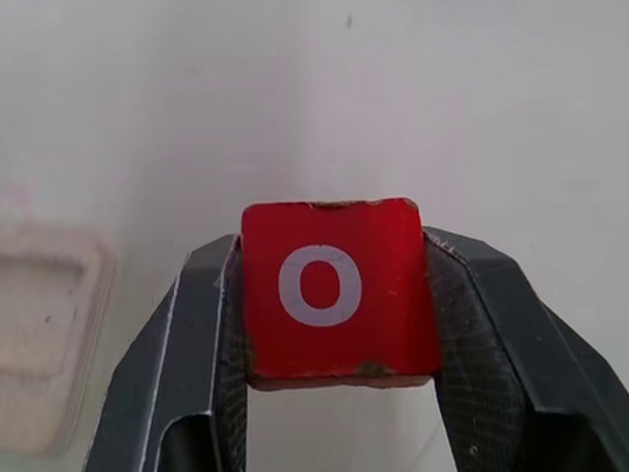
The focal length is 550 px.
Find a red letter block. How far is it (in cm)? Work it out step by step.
Location: (338, 302)
Edges: (337, 204), (343, 383)
Span in pixels = sqrt((343 - 337)**2 + (383 - 204)**2) = 179 px
True span ~ 3.1 cm
Distance from the camera = focal length * true span / span in pixels = 550 * 3.1 / 179 = 9.5 cm
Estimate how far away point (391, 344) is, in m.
0.089
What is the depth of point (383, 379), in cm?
8.9
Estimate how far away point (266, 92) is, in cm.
16.8
